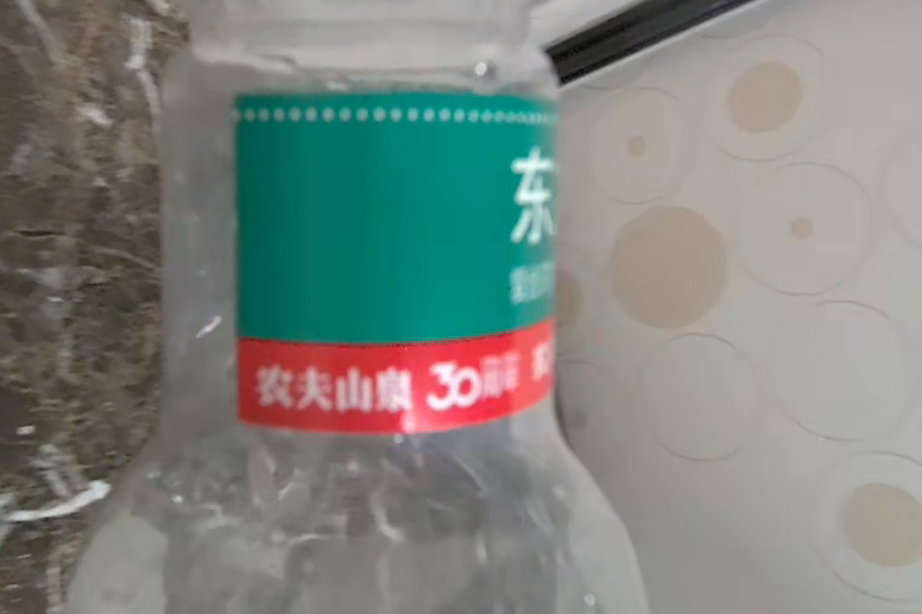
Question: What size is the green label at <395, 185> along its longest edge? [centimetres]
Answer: 2.8 centimetres end to end.

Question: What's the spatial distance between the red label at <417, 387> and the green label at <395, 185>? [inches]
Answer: Roughly 0.6 inches.

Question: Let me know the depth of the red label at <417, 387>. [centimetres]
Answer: The depth is 6.5 centimetres.

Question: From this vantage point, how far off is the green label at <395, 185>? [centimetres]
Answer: Maybe 6.4 centimetres.

